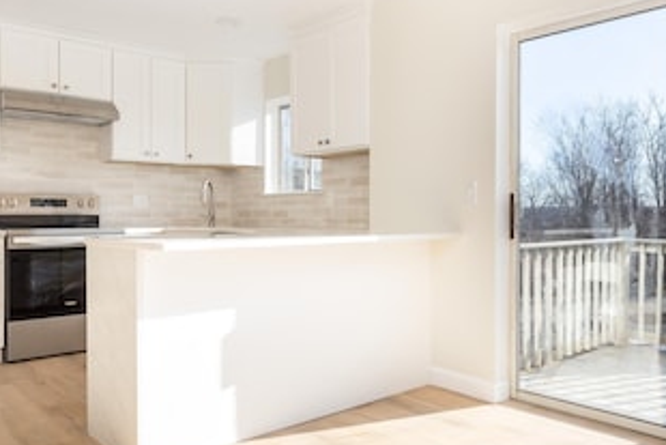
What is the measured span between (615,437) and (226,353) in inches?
71.7

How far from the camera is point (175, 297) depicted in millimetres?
2755

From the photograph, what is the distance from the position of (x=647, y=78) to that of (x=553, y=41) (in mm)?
578

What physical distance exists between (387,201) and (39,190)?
114 inches

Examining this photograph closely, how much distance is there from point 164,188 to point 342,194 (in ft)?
6.35

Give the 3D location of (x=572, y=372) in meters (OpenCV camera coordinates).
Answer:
(1.28, 0.80, 3.26)

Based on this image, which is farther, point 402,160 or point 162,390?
point 402,160

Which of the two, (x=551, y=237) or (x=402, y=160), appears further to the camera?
(x=402, y=160)

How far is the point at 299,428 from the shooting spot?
311cm

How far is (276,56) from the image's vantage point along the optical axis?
5.77m

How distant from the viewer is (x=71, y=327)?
498 cm

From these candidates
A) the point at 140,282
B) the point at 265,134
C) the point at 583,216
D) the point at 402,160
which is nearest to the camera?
the point at 140,282

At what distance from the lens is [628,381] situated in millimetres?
2991

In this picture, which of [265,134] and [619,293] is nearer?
[619,293]

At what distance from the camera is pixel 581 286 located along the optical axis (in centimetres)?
318

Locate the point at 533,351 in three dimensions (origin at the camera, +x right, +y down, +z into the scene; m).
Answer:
(1.12, 0.72, 3.45)

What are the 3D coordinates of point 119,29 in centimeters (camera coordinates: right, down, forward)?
(-155, -142, 503)

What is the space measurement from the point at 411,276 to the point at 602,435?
137cm

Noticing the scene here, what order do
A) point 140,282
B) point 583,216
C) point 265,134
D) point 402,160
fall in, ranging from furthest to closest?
point 265,134
point 402,160
point 583,216
point 140,282

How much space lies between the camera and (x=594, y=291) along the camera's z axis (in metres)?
3.10

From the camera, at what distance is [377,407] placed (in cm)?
342

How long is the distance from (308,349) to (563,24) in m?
2.10

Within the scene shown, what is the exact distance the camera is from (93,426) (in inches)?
121
